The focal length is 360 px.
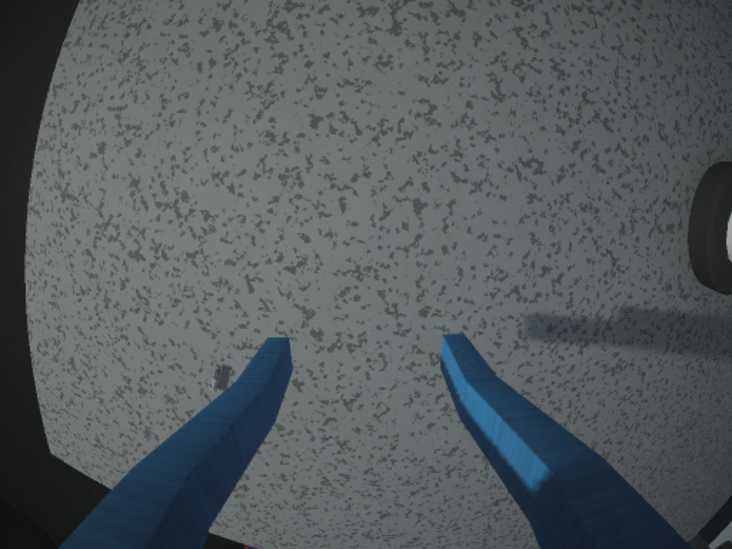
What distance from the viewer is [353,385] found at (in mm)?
185

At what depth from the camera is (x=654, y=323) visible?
180 millimetres

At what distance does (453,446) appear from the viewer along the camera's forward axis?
0.20 m

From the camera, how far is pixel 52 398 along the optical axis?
0.19 meters

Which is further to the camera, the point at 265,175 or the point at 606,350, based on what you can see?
the point at 606,350

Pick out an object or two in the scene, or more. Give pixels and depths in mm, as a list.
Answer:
- bolt (215, 379): 180 mm

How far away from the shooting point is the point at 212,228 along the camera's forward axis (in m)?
0.16

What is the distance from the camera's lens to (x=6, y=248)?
0.81m

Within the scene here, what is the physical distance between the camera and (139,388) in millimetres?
187

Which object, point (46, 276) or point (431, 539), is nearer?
point (46, 276)

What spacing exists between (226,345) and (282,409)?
0.05 metres

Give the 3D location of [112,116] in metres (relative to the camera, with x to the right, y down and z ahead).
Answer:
(-0.132, -0.082, 0.143)

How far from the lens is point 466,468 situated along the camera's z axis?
0.21 m

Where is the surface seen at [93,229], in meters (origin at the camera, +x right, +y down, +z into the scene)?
(-0.150, -0.025, 0.159)

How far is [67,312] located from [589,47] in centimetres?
33.7

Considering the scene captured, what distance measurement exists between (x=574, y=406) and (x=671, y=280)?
0.10 meters

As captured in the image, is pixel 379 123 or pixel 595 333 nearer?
pixel 379 123

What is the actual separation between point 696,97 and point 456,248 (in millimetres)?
194
